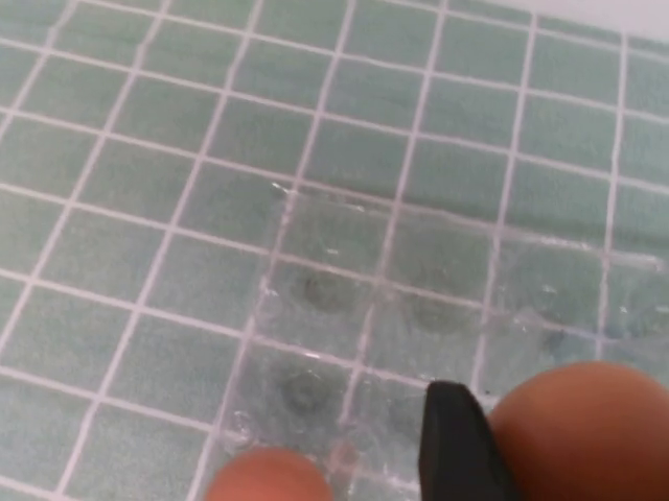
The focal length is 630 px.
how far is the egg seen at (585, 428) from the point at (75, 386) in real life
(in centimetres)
20.4cm
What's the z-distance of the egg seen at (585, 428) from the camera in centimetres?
11.2cm
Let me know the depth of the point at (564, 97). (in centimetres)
31.9cm
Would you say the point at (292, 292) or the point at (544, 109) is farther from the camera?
the point at (544, 109)
